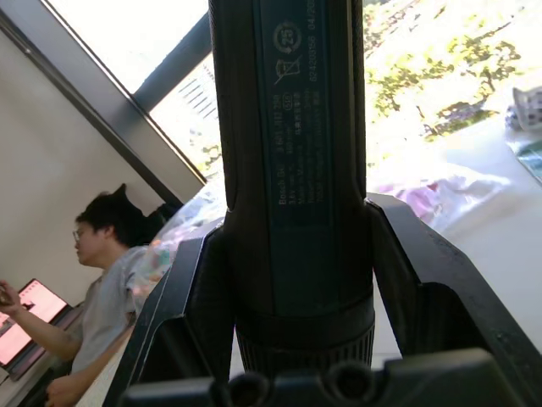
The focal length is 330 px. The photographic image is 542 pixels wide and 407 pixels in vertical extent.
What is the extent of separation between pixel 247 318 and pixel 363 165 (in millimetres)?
47

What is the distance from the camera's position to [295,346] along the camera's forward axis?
8.0 cm

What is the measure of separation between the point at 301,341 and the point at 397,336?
0.02 metres

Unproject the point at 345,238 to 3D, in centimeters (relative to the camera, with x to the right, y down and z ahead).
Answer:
(1.7, 0.9, 7.7)

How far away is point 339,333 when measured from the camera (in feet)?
0.26

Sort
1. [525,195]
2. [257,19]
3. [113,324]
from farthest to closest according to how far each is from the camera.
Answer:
[113,324] > [525,195] > [257,19]

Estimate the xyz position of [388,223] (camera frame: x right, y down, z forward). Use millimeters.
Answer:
(25, 5, 72)

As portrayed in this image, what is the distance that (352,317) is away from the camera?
81mm

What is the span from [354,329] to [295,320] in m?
0.02

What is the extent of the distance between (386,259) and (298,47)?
0.158 feet

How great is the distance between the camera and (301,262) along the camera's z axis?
76 millimetres

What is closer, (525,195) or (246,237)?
(246,237)

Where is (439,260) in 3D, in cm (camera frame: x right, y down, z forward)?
(3.2, 1.1, 6.3)

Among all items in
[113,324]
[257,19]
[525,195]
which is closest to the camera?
[257,19]

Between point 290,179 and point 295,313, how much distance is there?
32mm

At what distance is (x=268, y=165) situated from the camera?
70 millimetres

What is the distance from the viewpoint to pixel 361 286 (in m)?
0.08

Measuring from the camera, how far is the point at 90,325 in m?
1.15

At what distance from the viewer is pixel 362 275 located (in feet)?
0.27

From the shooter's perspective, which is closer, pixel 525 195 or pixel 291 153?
pixel 291 153

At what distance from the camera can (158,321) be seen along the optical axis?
61 mm

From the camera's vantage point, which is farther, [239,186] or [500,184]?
[500,184]
